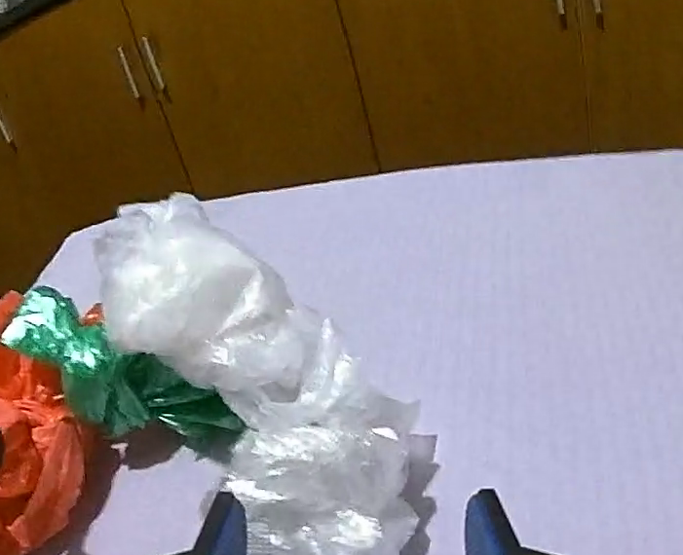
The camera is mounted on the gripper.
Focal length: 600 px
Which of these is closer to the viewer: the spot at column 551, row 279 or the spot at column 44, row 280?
The spot at column 551, row 279.
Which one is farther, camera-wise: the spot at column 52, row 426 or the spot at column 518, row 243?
The spot at column 518, row 243.
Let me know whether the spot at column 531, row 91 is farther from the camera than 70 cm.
Yes.
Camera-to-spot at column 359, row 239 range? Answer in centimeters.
About 33.4 cm.
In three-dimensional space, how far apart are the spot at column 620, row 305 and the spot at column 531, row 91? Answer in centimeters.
About 80.5 cm.
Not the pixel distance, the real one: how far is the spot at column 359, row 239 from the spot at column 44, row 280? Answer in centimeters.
About 24.7 cm.
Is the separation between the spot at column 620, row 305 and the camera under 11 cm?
No.
